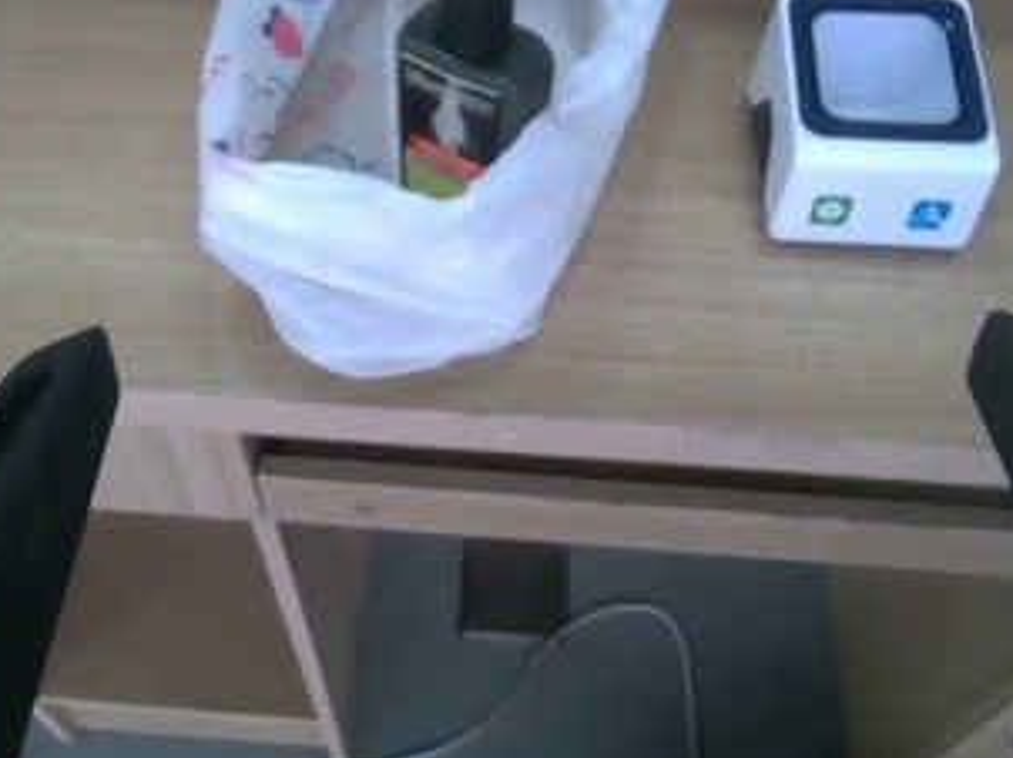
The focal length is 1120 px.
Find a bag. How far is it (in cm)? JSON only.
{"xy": [404, 280], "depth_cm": 44.6}
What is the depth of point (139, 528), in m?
1.11
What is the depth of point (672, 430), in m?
0.48
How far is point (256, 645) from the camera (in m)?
1.04
